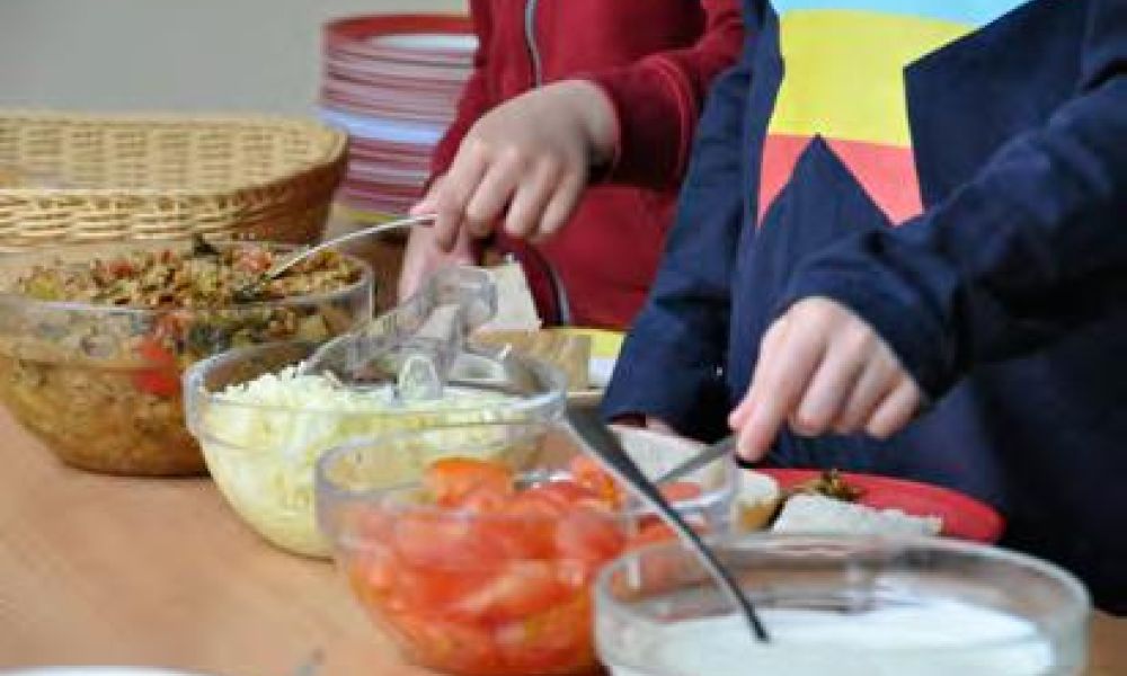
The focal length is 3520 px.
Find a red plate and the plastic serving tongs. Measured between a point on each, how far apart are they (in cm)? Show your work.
Red plate: pixel (914, 501), depth ≈ 186.2 cm
Plastic serving tongs: pixel (411, 337), depth ≈ 204.1 cm
Offset in the image plane ≈ 28.7 cm
Depth offset = 204.1 - 186.2 = 17.9 cm
Straight-line distance = √(offset in the image plane² + depth offset²) = √(28.7² + 17.9²) = 33.8 cm
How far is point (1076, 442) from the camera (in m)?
2.00
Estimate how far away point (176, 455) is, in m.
2.06
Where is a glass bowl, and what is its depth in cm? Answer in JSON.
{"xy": [307, 432], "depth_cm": 188.7}
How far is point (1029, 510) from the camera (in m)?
2.02
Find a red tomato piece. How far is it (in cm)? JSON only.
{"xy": [514, 593], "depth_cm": 162.9}
